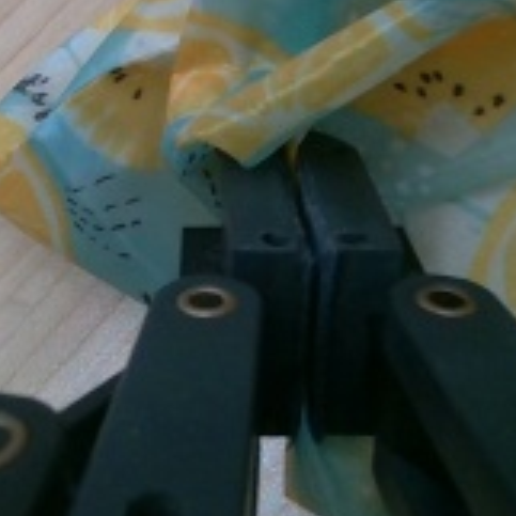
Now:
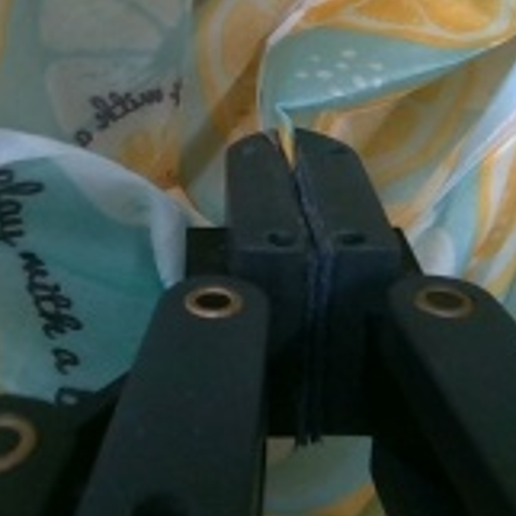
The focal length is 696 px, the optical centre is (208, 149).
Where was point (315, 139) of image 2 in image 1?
on the gripper
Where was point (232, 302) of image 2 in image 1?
on the gripper
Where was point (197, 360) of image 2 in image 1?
on the gripper
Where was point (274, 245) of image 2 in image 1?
on the gripper
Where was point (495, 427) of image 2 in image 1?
on the gripper
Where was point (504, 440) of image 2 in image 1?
on the gripper
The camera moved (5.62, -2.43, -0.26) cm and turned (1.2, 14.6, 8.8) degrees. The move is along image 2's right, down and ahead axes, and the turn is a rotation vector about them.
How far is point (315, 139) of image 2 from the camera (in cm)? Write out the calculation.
Match in image 1: it moves with the camera, so can't triangulate
Estimated depth ≈ 9.9 cm
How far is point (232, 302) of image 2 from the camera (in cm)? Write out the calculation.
Match in image 1: it moves with the camera, so can't triangulate
Estimated depth ≈ 6.9 cm
